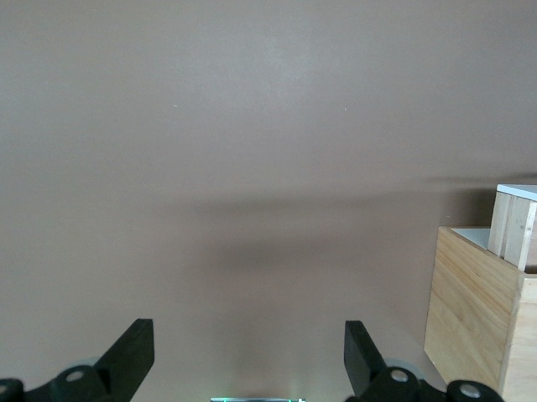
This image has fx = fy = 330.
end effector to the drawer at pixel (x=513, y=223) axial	267 millimetres
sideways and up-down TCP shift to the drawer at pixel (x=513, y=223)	333 millimetres to the right, 14 millimetres up
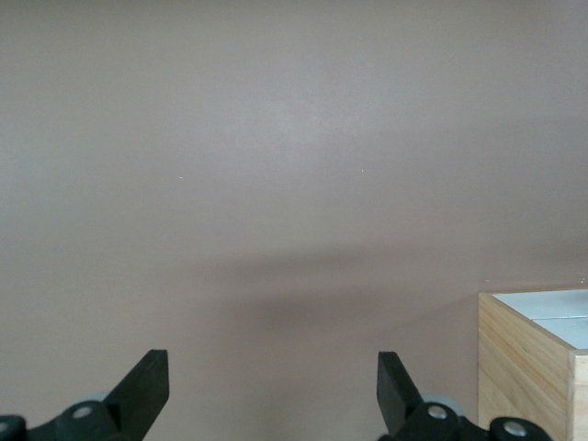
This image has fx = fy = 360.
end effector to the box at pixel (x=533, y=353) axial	257 millimetres
